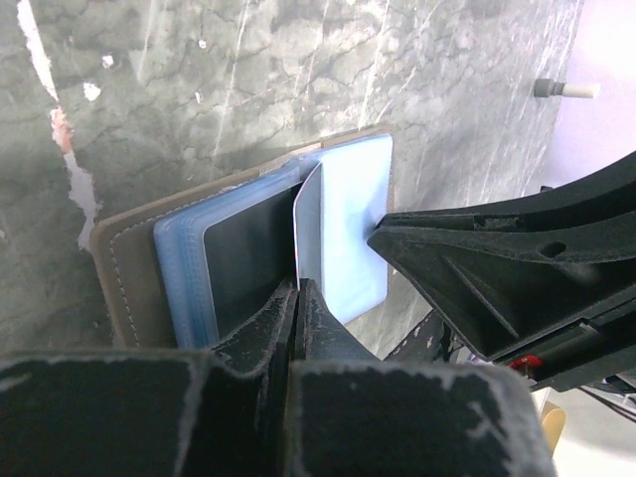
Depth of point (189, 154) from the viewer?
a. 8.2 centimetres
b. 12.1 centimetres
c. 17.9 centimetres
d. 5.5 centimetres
b. 12.1 centimetres

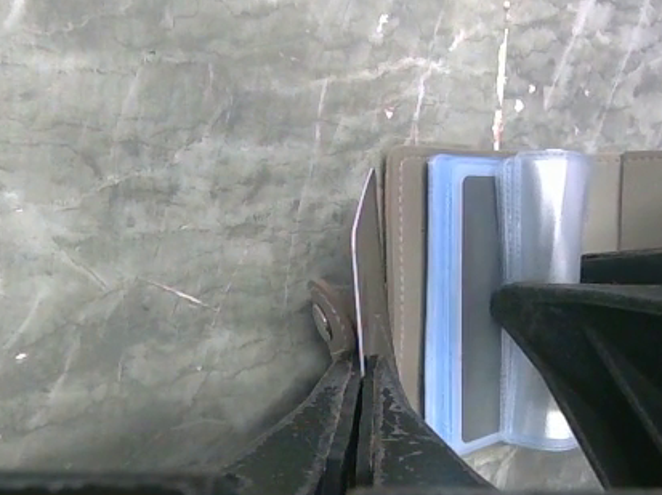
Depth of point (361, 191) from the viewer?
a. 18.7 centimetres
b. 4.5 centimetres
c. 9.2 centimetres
a. 18.7 centimetres

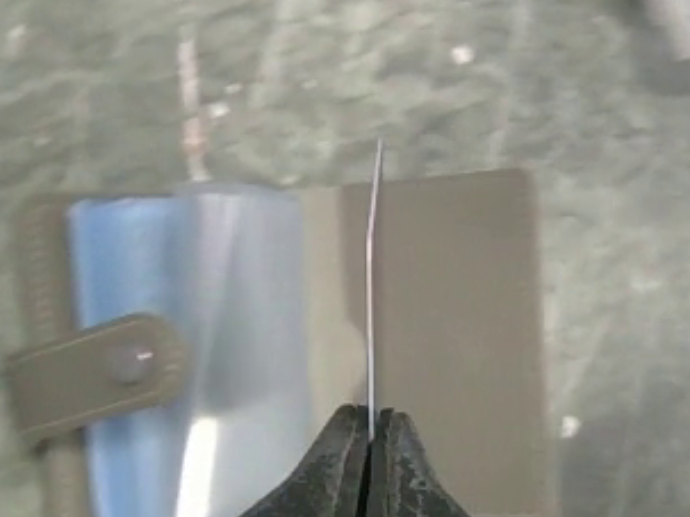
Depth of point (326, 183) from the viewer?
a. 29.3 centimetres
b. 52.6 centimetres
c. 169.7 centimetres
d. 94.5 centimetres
a. 29.3 centimetres

